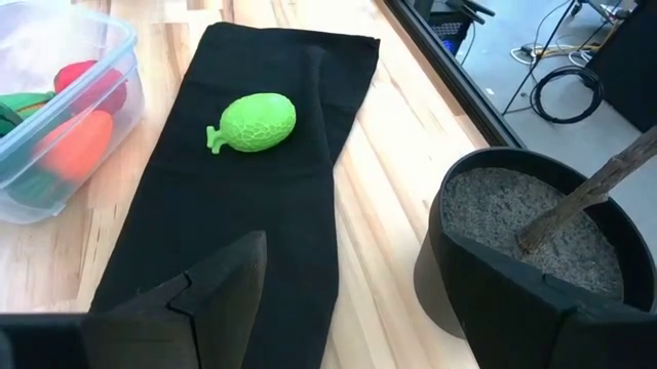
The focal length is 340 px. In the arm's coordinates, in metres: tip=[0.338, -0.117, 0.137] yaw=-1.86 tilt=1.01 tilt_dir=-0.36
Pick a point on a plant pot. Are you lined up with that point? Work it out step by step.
Plant pot: at (524, 246)
Spot straight below the gripper: (317, 343)
Gap right in the image ≈ 0.111 m
Gap up in the image ≈ 0.038 m
Image right, in the arm's axes = (cos(yaw), sin(yaw)) = (cos(-1.86), sin(-1.86)) = (-0.285, -0.958)
Image up, in the arm's axes = (-sin(yaw), cos(yaw)) = (0.958, -0.285)
Move = gap right × image right + gap up × image up = 0.111 × (-0.285, -0.958) + 0.038 × (0.958, -0.285) = (0.005, -0.117) m
Goal = tip + move = (0.338, -0.117) + (0.005, -0.117) = (0.343, -0.234) m
Length of the move = √(0.005² + (-0.117)²) = 0.117 m
Lined up (within 0.02 m)? 0.117 ≥ 0.02, so no
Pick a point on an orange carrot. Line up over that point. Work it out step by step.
Orange carrot: at (72, 145)
Spot straight below the gripper: (317, 343)
Gap right in the image ≈ -0.187 m
Gap up in the image ≈ 0.120 m
Image right, in the arm's axes = (cos(yaw), sin(yaw)) = (cos(-1.86), sin(-1.86)) = (-0.285, -0.958)
Image up, in the arm's axes = (-sin(yaw), cos(yaw)) = (0.958, -0.285)
Move = gap right × image right + gap up × image up = -0.187 × (-0.285, -0.958) + 0.120 × (0.958, -0.285) = (0.168, 0.145) m
Goal = tip + move = (0.338, -0.117) + (0.168, 0.145) = (0.506, 0.028) m
Length of the move = √(0.168² + 0.145²) = 0.222 m
Lined up already (within 0.02 m)? 0.222 ≥ 0.02, so no
